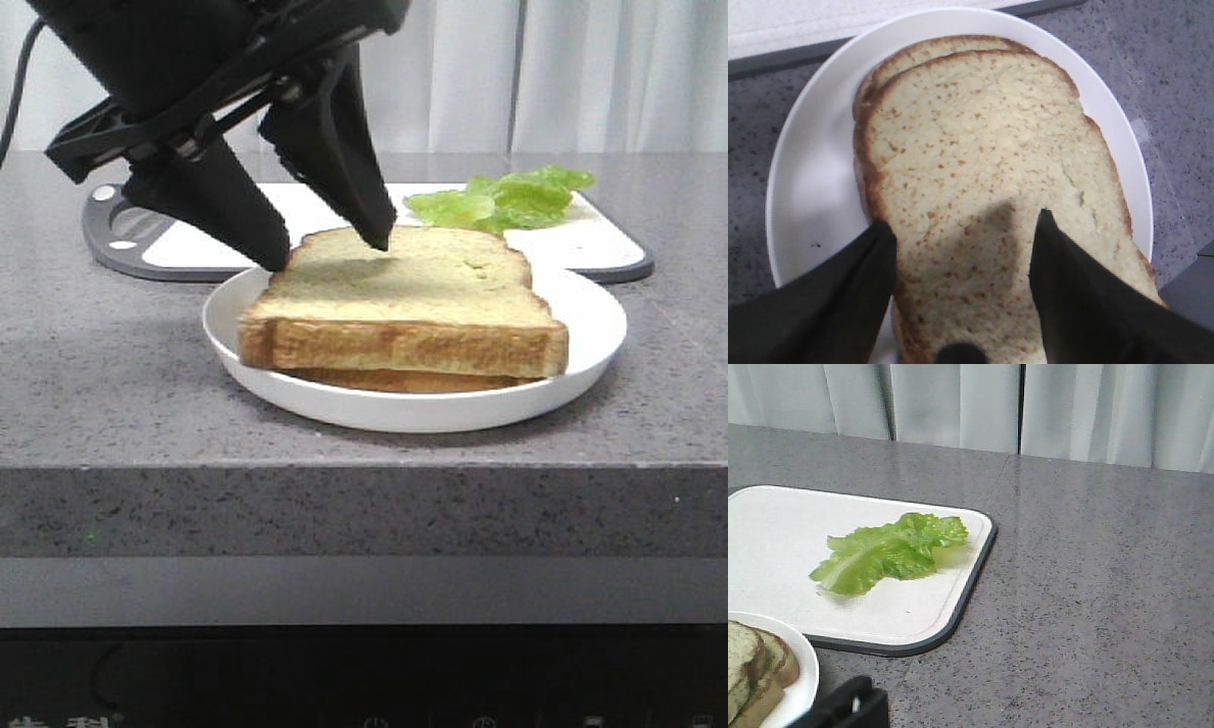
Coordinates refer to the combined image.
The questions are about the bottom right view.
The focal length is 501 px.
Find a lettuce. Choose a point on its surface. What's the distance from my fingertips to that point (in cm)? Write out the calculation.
Where the fingertips would meet: pixel (1052, 708), depth ≈ 11.7 cm
Lettuce: pixel (890, 551), depth ≈ 47.8 cm
Ahead = object depth - fingertip depth = 47.8 - 11.7 = 36.1 cm
Right of the fingertips ≈ -14.5 cm
Down from the fingertips ≈ -4.9 cm
Distance = √(ahead² + right² + down²) = √(36.1² + (-14.5)² + (-4.9)²) = 39.2 cm
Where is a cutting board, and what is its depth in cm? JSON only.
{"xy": [778, 521], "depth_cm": 54.2}
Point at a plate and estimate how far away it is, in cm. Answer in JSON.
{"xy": [804, 674], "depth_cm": 35.0}
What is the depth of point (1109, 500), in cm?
65.1
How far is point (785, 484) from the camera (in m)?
0.629
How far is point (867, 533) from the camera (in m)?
0.511
